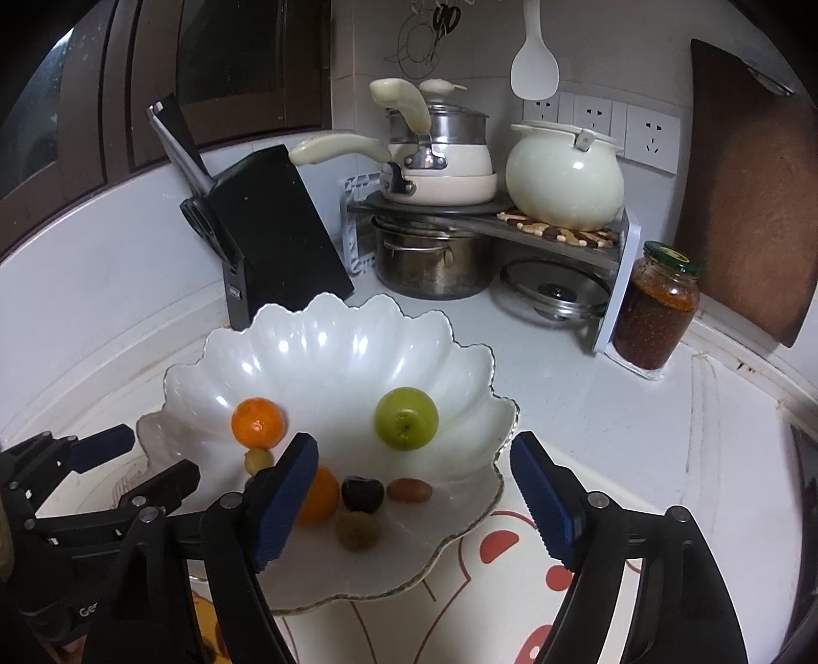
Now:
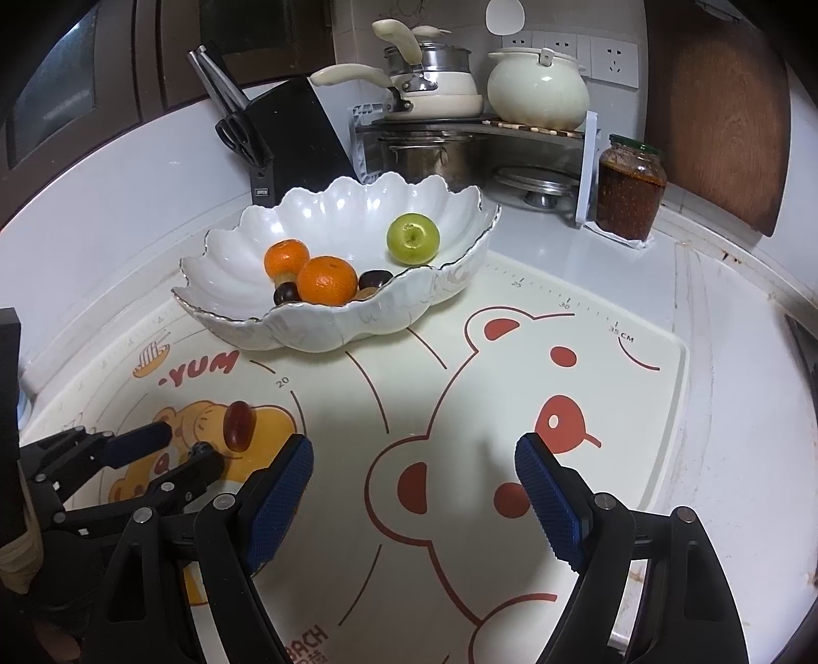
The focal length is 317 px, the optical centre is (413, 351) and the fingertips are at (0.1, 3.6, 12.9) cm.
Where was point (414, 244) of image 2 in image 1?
[408, 434]
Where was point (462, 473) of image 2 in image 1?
out of view
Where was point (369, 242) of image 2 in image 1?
[354, 393]
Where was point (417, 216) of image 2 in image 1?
[412, 394]
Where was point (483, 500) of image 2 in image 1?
out of view
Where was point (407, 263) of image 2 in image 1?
[398, 449]
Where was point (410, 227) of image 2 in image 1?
[403, 416]
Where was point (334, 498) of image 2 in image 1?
out of view
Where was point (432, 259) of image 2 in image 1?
[427, 442]
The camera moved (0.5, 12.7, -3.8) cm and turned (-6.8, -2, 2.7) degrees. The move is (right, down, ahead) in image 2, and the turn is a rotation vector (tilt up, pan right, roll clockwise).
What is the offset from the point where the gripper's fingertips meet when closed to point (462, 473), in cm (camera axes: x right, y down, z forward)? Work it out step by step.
In image 1: out of view, so can't triangulate
Depth by eye ≈ 15.5 cm
Right of the camera ≈ 2.6 cm
Down from the camera ≈ 6.4 cm
From the fingertips = (right, down, depth) - fingertips = (2.6, 6.4, 15.5) - (0.1, 3.6, 12.9) = (2.5, 2.8, 2.6) cm
Between the fingers? no
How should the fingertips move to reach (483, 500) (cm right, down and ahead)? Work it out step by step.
In image 1: out of view, so can't triangulate
Depth by eye ≈ 14.3 cm
Right of the camera ≈ 3.5 cm
Down from the camera ≈ 7.4 cm
From the fingertips = (right, down, depth) - fingertips = (3.5, 7.4, 14.3) - (0.1, 3.6, 12.9) = (3.4, 3.8, 1.4) cm
Between the fingers? no
